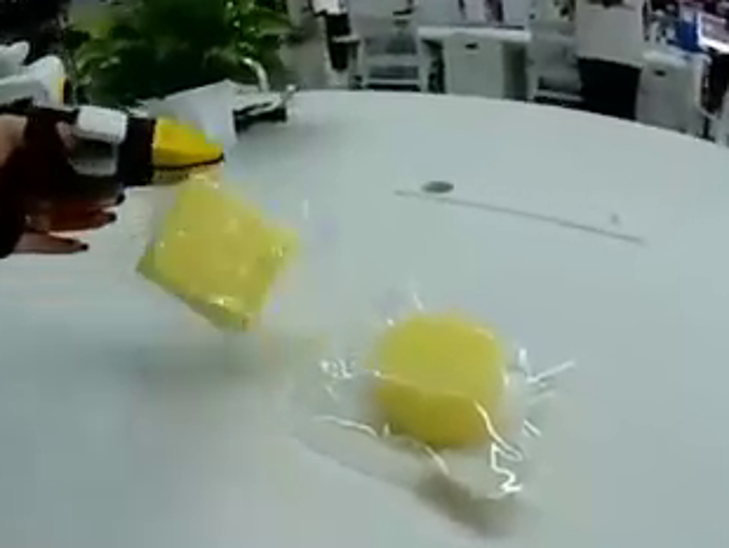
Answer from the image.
Measured from the camera, the farther of the potted plant near (177, 36) and the round yellow block near (436, 377) is the potted plant.
Measured from the camera, the square yellow silicone block near (217, 252) is 31.3 centimetres away.
The picture puts point (212, 504) at a depth of 24.5 centimetres.
By my estimate, the white table near (723, 417) is 26.8 centimetres from the camera.
The z-distance from the camera to point (158, 490) is 25.4 centimetres.
From the viewpoint of this photo, point (90, 339) is 39.3 centimetres away.
The picture puts point (476, 12) at a depth of 487.0 centimetres.
